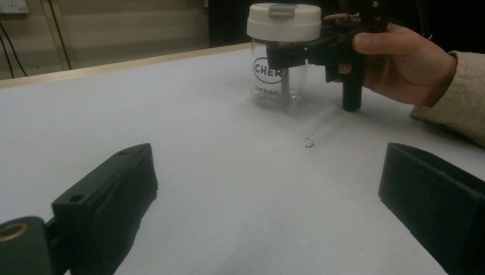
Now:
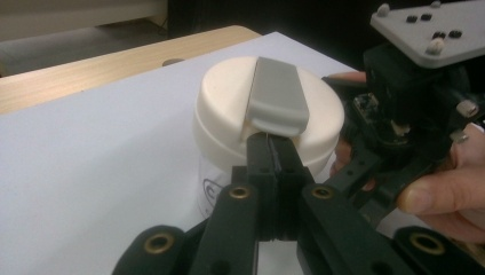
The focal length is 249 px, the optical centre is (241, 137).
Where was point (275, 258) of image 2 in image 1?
[297, 122]
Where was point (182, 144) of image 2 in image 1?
[236, 82]
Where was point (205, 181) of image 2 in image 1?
[255, 62]
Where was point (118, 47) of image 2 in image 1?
hidden
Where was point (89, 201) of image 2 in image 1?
[186, 97]
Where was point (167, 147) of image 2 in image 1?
[227, 83]
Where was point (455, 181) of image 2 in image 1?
[382, 35]
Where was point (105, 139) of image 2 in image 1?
[190, 79]
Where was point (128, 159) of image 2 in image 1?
[205, 86]
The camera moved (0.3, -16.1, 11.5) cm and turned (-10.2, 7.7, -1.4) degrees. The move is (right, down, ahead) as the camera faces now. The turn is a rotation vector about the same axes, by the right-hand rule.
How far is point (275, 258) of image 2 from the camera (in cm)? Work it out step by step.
Same point in image 1: (297, 122)
Lens distortion: small
Corrected for the turn = (297, 122) rotated by (10.2, -7.7, 1.4) degrees = (264, 78)
Shift in y = 78 - 258 = -180 px
Pixels from centre = 78 - 137 = -59 px
Depth = (focal length * move down - pixels from centre * move ahead) / shift = (249 * (-16.1) - (-59) * 11.5) / (-180) = (-4008.9 - (-678.5)) / (-180) = -3330.4 / (-180) = 18.5 cm
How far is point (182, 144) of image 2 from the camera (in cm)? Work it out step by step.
Same point in image 1: (236, 82)
Lens distortion: small
Corrected for the turn = (236, 82) rotated by (10.2, -7.7, 1.4) degrees = (203, 31)
Shift in y = 31 - 144 = -113 px
Pixels from centre = 31 - 137 = -106 px
Depth = (focal length * move down - pixels from centre * move ahead) / shift = (249 * (-16.1) - (-106) * 11.5) / (-113) = (-4008.9 - (-1219)) / (-113) = -2789.9 / (-113) = 24.7 cm
